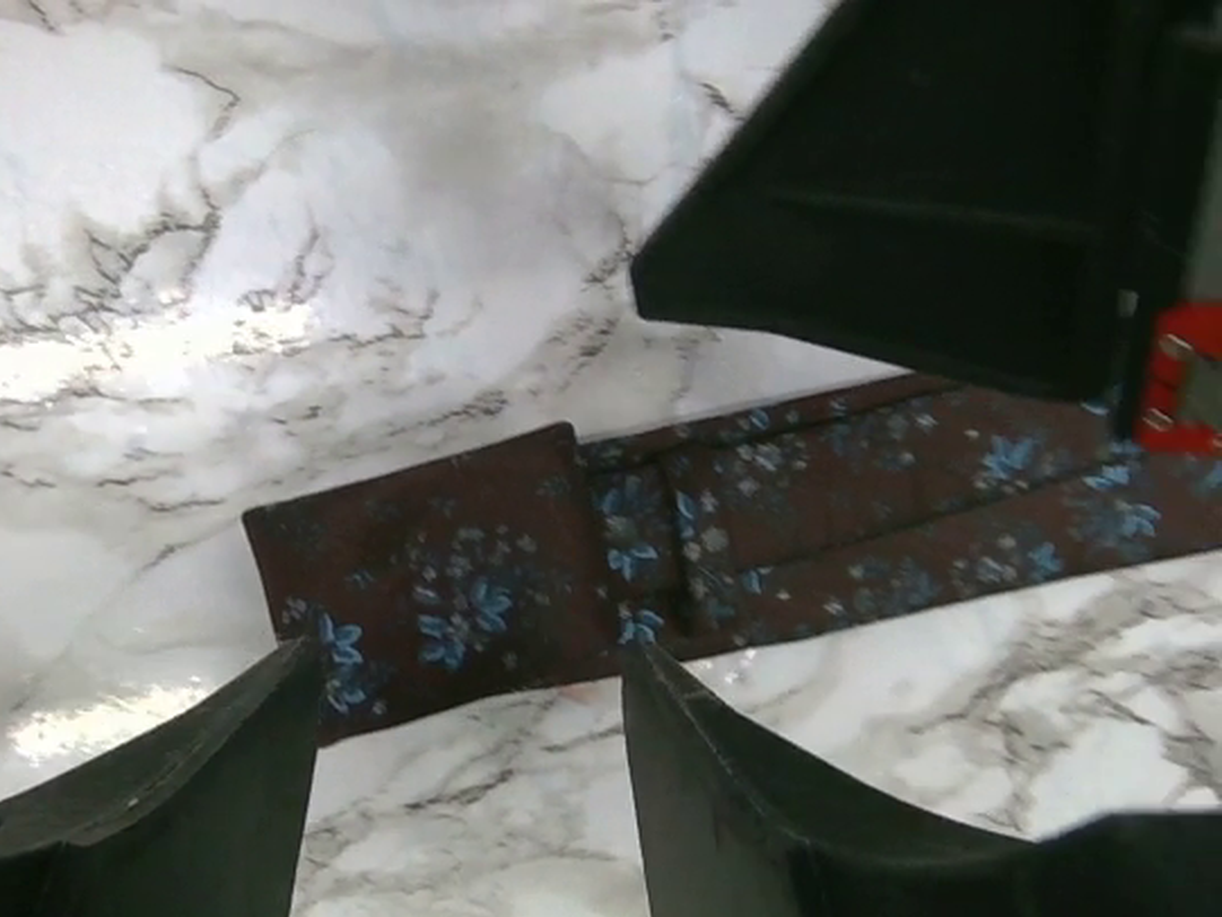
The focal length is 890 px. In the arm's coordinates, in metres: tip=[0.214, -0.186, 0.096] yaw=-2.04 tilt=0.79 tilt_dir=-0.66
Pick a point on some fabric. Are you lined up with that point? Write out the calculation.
Fabric: pixel (491, 570)
Going straight down, the gripper lands at: (444, 627)
Error right in the image ~ 0.009 m
Error up in the image ~ 0.013 m
Image right, in the arm's axes = (cos(yaw), sin(yaw)) = (cos(-2.04), sin(-2.04)) = (-0.452, -0.892)
Image up, in the arm's axes = (-sin(yaw), cos(yaw)) = (0.892, -0.452)
Move = error right * image right + error up * image up = 0.009 * (-0.452, -0.892) + 0.013 * (0.892, -0.452) = (0.008, -0.014) m
Target = tip + move = (0.214, -0.186) + (0.008, -0.014) = (0.222, -0.200) m
Distance to move = sqrt(0.008**2 + (-0.014)**2) = 0.016 m
Lined up (within 0.02 m)? 0.016 < 0.02, so yes
